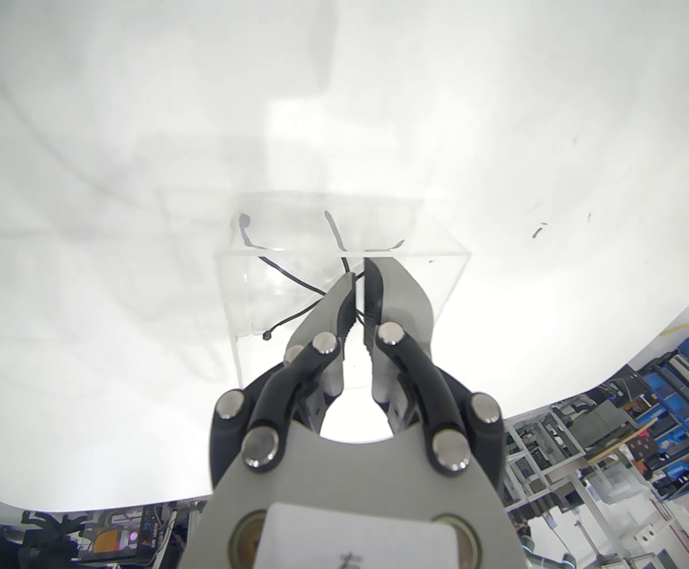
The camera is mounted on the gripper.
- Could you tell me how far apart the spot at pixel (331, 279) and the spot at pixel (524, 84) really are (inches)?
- about 5.1 in
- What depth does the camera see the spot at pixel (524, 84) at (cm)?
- about 10.7 cm
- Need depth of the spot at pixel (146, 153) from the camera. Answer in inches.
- about 3.5 in
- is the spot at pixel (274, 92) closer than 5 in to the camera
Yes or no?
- yes
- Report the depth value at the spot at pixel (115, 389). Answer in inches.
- about 6.4 in
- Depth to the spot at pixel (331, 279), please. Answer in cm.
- about 15.0 cm
